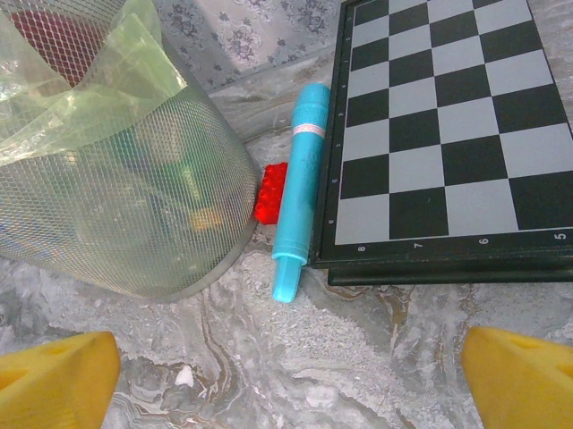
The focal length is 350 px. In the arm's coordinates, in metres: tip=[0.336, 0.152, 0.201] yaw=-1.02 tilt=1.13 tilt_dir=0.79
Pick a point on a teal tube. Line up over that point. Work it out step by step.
Teal tube: at (300, 188)
Going straight down, the gripper lands at: (419, 415)
Error right in the picture ≈ -0.058 m
Error up in the picture ≈ 0.186 m
Picture right, in the arm's axes = (cos(yaw), sin(yaw)) = (cos(-1.02), sin(-1.02)) = (0.523, -0.852)
Picture up, in the arm's axes = (-sin(yaw), cos(yaw)) = (0.852, 0.523)
Move = error right * picture right + error up * picture up = -0.058 * (0.523, -0.852) + 0.186 * (0.852, 0.523) = (0.128, 0.147) m
Target = tip + move = (0.336, 0.152) + (0.128, 0.147) = (0.464, 0.299) m
Distance to move = sqrt(0.128^2 + 0.147^2) = 0.195 m
Lined up before moving (within 0.02 m)? 0.195 >= 0.02, so no
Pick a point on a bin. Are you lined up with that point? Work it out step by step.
Bin: at (108, 206)
Going straight down, the gripper lands at: (419, 415)
Error right in the picture ≈ -0.158 m
Error up in the picture ≈ 0.126 m
Picture right, in the arm's axes = (cos(yaw), sin(yaw)) = (cos(-1.02), sin(-1.02)) = (0.523, -0.852)
Picture up, in the arm's axes = (-sin(yaw), cos(yaw)) = (0.852, 0.523)
Move = error right * picture right + error up * picture up = -0.158 * (0.523, -0.852) + 0.126 * (0.852, 0.523) = (0.025, 0.201) m
Target = tip + move = (0.336, 0.152) + (0.025, 0.201) = (0.361, 0.353) m
Distance to move = sqrt(0.025^2 + 0.201^2) = 0.203 m
Lined up (within 0.02 m)? 0.203 >= 0.02, so no
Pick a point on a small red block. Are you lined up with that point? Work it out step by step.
Small red block: at (269, 191)
Going straight down, the gripper lands at: (419, 415)
Error right in the picture ≈ -0.097 m
Error up in the picture ≈ 0.205 m
Picture right, in the arm's axes = (cos(yaw), sin(yaw)) = (cos(-1.02), sin(-1.02)) = (0.523, -0.852)
Picture up, in the arm's axes = (-sin(yaw), cos(yaw)) = (0.852, 0.523)
Move = error right * picture right + error up * picture up = -0.097 * (0.523, -0.852) + 0.205 * (0.852, 0.523) = (0.124, 0.190) m
Target = tip + move = (0.336, 0.152) + (0.124, 0.190) = (0.460, 0.342) m
Distance to move = sqrt(0.124^2 + 0.190^2) = 0.227 m
Lined up (within 0.02 m)? 0.227 >= 0.02, so no
